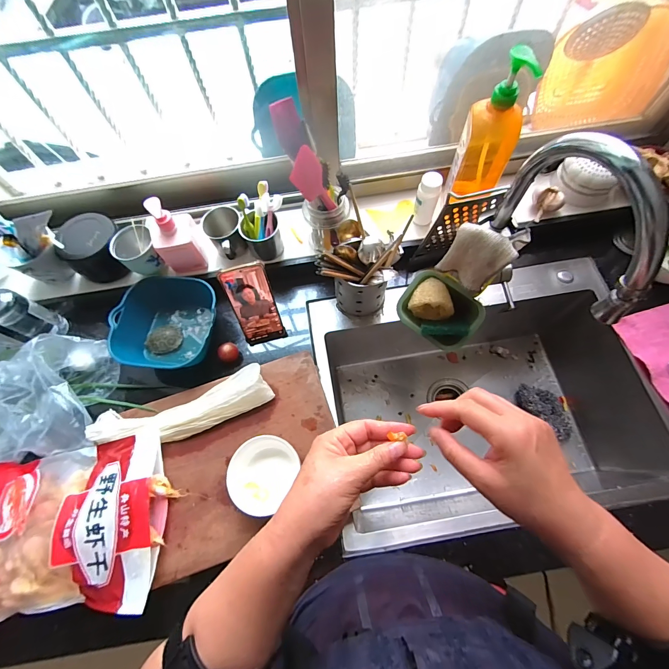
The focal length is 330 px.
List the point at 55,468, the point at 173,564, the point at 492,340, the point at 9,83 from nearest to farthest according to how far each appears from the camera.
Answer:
the point at 173,564
the point at 55,468
the point at 9,83
the point at 492,340

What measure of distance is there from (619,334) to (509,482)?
561mm

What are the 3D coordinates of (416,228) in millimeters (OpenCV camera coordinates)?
(164, -212, 664)

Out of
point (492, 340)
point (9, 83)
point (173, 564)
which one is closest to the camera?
point (173, 564)

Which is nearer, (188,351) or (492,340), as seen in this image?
(188,351)

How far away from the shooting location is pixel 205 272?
661mm

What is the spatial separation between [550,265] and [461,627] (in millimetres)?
669

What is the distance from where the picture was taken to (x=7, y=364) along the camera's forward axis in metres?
0.532

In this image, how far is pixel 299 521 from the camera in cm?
25.6

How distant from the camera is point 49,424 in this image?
539 millimetres

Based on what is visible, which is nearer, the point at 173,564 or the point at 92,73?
the point at 173,564

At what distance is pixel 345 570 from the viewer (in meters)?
0.417

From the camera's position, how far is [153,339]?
63.4cm

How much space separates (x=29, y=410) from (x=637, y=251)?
839 millimetres

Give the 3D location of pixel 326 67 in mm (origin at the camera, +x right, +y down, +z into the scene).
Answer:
(-11, -387, 481)

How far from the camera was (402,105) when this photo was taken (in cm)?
75.3

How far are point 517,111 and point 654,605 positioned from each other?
0.594 meters

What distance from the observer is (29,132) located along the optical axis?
68.2cm

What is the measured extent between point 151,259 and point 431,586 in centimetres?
65.0

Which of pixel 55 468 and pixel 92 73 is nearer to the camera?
pixel 55 468

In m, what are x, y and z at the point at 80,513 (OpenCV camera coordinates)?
(-0.373, 0.263, 0.488)

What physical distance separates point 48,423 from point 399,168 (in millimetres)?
786

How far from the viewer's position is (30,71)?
0.597m
